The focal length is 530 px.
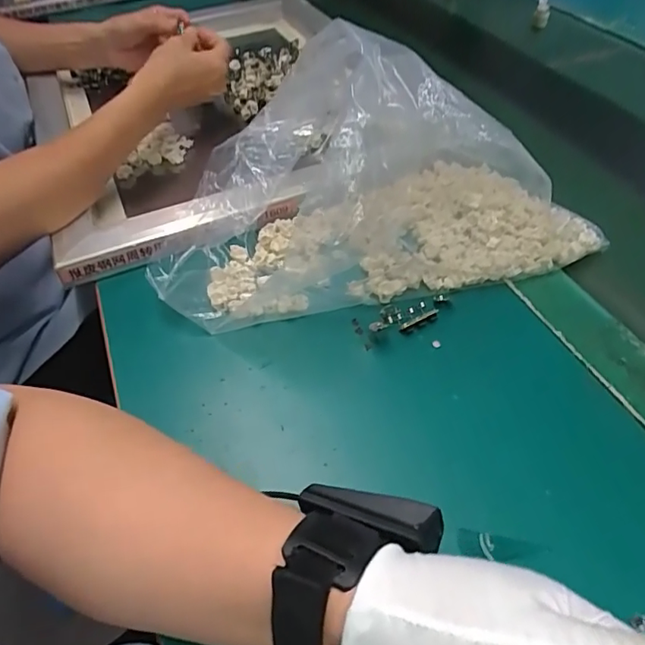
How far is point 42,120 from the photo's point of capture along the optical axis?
750 millimetres

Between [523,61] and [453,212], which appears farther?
[523,61]

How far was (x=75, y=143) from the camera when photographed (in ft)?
1.530

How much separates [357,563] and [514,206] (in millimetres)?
356

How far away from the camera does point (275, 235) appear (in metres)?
0.450

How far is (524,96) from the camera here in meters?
0.844

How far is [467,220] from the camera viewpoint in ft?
1.500

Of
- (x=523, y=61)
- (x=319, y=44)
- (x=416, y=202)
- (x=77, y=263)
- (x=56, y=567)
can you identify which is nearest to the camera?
(x=56, y=567)

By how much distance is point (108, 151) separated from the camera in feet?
1.584

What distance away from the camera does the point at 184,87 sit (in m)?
0.544

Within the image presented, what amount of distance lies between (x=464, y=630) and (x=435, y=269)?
29.0cm

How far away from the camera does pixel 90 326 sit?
0.606 m

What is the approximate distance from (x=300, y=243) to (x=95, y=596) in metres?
0.300

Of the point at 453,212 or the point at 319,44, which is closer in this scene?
the point at 319,44

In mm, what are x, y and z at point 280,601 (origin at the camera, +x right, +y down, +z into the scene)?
(-17, 110, 208)

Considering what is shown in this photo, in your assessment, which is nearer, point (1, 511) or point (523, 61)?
point (1, 511)

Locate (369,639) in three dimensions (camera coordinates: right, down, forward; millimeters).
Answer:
(17, 113, 188)

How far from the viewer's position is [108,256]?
437 millimetres

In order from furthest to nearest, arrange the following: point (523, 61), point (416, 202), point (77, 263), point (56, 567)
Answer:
point (523, 61), point (416, 202), point (77, 263), point (56, 567)

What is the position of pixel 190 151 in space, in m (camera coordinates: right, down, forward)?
(-0.148, -0.191, 0.588)

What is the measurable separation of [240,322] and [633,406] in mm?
275

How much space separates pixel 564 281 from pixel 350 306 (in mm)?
173

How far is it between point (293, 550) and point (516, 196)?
0.382m
